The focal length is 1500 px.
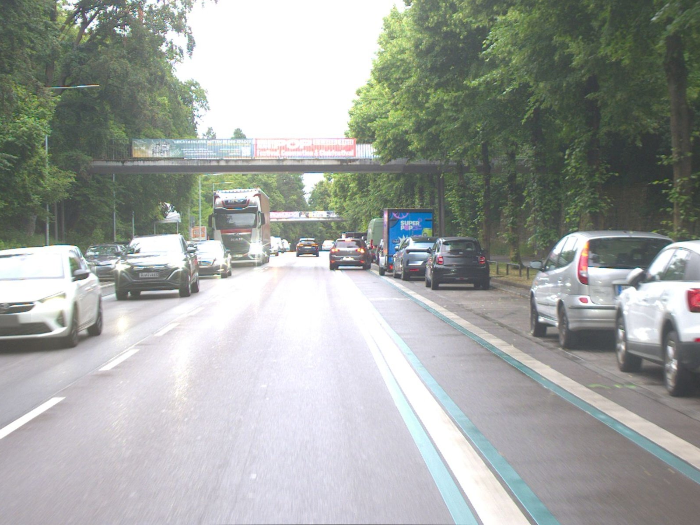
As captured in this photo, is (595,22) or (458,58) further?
(458,58)

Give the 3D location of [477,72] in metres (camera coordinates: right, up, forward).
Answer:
(3.85, 5.69, 45.36)

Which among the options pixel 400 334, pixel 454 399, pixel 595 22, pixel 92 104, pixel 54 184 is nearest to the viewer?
pixel 454 399

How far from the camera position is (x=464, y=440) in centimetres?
1131

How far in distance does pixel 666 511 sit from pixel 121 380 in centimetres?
862

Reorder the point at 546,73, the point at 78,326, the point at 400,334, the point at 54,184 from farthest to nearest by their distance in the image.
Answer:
the point at 54,184, the point at 546,73, the point at 400,334, the point at 78,326

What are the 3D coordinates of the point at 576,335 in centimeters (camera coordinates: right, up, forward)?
(307, -98, 2038)

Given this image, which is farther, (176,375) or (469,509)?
(176,375)

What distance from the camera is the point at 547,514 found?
8307 mm

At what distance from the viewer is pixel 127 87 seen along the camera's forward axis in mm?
69311

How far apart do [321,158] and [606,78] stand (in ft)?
125

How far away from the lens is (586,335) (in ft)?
65.4

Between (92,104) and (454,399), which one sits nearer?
(454,399)

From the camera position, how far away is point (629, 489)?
9.31 m

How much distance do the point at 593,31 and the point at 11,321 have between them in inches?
581

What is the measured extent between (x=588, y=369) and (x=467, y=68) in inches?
1138

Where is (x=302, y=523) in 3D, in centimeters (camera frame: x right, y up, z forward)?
(-26, -141, 816)

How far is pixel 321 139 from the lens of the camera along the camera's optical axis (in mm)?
74087

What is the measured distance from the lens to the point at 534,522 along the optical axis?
8138 millimetres

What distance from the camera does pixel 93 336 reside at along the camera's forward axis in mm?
21723

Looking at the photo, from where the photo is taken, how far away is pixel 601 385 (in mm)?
15900

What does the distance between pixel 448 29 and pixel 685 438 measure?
3234cm

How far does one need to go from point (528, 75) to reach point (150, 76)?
95.9 feet
